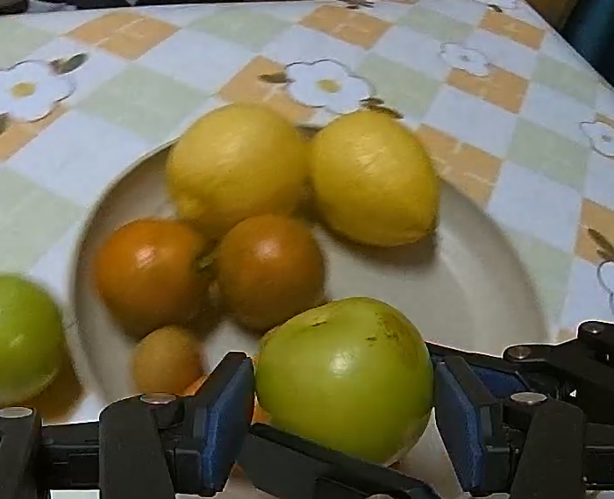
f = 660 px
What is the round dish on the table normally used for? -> Holding or serving food
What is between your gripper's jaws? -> A green, rounded fruit
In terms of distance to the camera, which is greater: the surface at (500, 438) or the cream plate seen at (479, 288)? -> the cream plate seen at (479, 288)
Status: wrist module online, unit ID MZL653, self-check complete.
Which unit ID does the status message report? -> The status message reports unit ID MZL653.
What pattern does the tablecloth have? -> It has a checked pattern of orange, pale green and white squares with white flowers.
